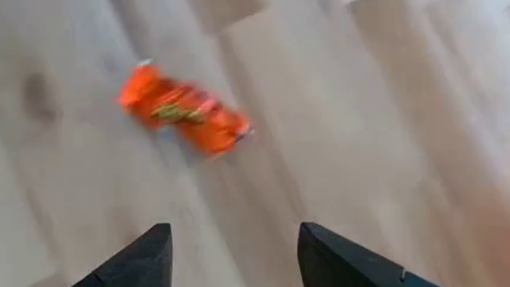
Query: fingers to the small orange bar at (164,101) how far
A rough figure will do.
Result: About 13 cm from the small orange bar at (164,101).
